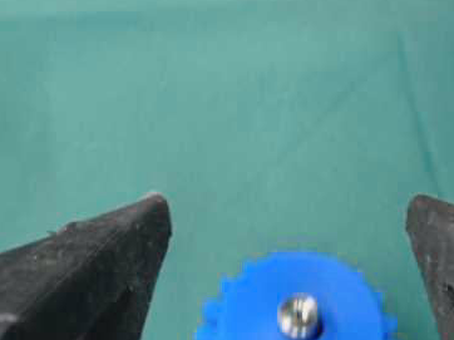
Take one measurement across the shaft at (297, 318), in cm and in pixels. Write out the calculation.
Physical span: about 1.2 cm
Opposite edges: (277, 323), (319, 314)
Apparent span = sqrt((319 - 277)^2 + (323 - 314)^2) = 43 px
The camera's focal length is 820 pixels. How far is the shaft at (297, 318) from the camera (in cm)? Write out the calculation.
Depth = focal length * physical span / apparent span = 820 * 1.2 / 43 = 22.9 cm
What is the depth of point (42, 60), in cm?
34.8
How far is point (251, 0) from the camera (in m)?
0.374
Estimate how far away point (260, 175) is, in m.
0.323
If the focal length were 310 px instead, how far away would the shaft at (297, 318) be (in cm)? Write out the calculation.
Depth = focal length * physical span / apparent span = 310 * 1.2 / 43 = 8.7 cm
